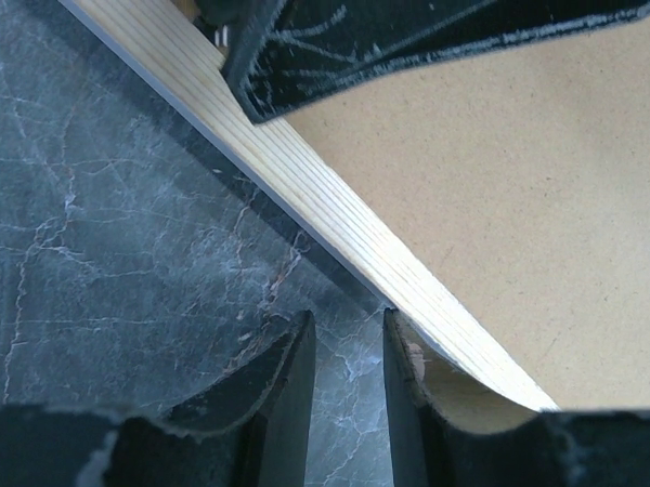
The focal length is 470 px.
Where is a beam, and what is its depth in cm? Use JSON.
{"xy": [143, 27], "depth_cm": 10.4}
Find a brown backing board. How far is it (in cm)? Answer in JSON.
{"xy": [576, 167], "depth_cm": 17.0}
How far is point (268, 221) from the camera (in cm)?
14.0
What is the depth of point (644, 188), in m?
0.186
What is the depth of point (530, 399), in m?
0.186
